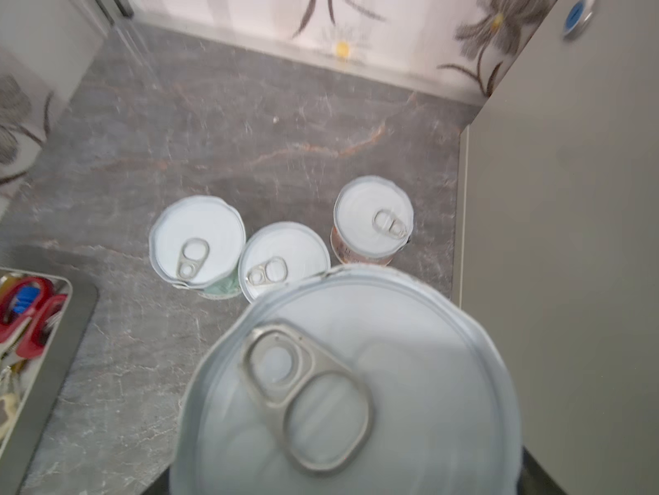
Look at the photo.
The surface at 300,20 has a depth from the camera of 37 centimeters.
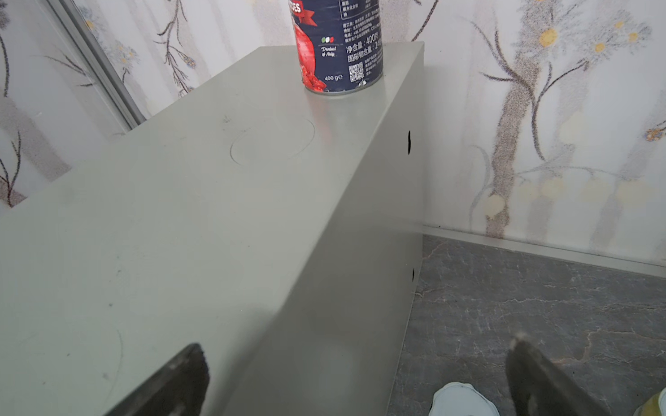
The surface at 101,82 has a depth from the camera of 69 centimeters.
